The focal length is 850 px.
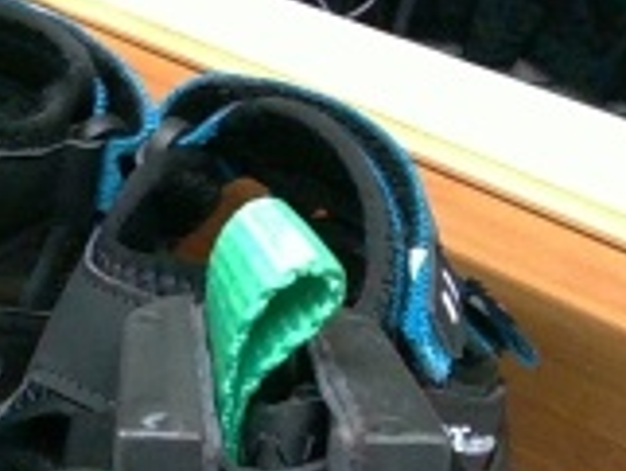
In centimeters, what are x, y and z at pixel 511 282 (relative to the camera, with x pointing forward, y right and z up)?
(29.3, 6.3, -1.6)

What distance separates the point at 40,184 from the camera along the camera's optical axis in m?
0.146

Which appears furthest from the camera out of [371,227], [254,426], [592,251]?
[592,251]

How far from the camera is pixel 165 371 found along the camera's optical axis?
80mm

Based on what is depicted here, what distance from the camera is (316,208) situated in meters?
0.132

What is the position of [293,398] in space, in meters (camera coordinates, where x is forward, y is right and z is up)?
(0.087, -0.002, -0.017)

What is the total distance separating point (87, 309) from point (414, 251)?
0.040 meters

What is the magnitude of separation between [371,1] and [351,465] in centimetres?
191.0

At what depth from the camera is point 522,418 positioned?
23.9 cm

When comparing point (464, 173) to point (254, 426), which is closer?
point (254, 426)

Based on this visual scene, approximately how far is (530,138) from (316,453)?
0.345 m

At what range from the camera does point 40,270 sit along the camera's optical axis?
154 millimetres

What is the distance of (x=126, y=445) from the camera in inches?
2.75

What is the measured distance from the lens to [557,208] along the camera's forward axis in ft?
1.111

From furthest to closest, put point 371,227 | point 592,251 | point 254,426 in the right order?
point 592,251, point 371,227, point 254,426

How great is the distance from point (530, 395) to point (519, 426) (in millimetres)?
14

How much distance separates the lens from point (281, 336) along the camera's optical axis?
0.295 ft

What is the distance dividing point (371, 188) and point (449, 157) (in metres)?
0.249

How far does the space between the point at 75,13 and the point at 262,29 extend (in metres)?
0.102

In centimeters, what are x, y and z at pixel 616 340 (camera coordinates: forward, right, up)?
(27.8, 9.1, -3.3)

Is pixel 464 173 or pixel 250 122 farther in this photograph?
pixel 464 173

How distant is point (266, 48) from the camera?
43.3 cm
